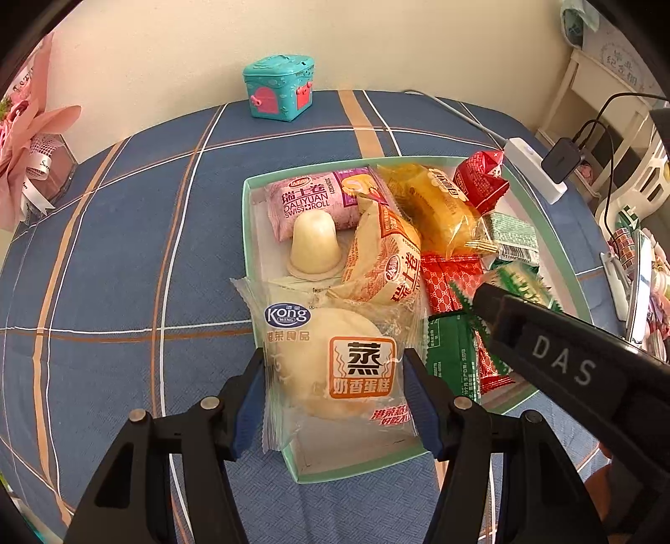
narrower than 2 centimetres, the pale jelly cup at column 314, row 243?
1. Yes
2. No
2. No

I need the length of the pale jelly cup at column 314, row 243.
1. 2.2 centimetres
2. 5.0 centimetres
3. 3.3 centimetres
2. 5.0 centimetres

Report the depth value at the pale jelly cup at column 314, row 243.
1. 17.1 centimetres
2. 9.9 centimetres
1. 17.1 centimetres

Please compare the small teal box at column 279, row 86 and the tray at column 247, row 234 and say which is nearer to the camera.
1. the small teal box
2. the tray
2. the tray

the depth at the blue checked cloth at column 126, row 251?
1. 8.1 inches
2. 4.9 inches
1. 8.1 inches

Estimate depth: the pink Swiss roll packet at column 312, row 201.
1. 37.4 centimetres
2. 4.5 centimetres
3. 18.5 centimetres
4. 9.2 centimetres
3. 18.5 centimetres

